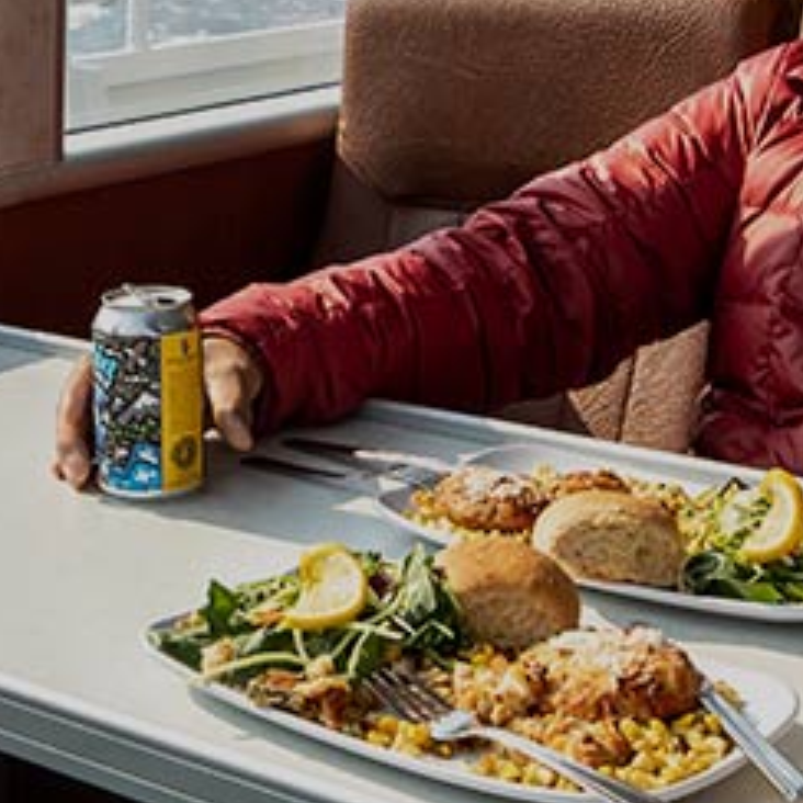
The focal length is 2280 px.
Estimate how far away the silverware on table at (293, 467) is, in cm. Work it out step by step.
Edges: (237, 454), (371, 480)
Actual size parallel to the image plane ≈ 11.7 cm
Size in pixels = √((371 − 237)² + (480 − 454)²) = 136 px
Depth = focal length × actual size / size in pixels = 2280 × 11.7 / 136 = 196.1 cm
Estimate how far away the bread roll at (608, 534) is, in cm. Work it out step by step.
Edges: (532, 533), (684, 542)
Actual size parallel to the image plane ≈ 11.0 cm
Size in pixels = √((684 − 532)² + (542 − 533)²) = 152 px
Depth = focal length × actual size / size in pixels = 2280 × 11.0 / 152 = 165.0 cm
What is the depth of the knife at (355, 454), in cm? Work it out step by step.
Edges: (273, 441), (443, 472)
Actual size parallel to the image plane ≈ 15.2 cm
Size in pixels = √((443 − 273)² + (472 − 441)²) = 173 px
Depth = focal length × actual size / size in pixels = 2280 × 15.2 / 173 = 200.3 cm
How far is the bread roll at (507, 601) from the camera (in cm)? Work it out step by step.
Edges: (447, 591), (578, 592)
Actual size parallel to the image plane ≈ 8.9 cm
Size in pixels = √((578 − 447)² + (592 − 591)²) = 131 px
Depth = focal length × actual size / size in pixels = 2280 × 8.9 / 131 = 154.9 cm
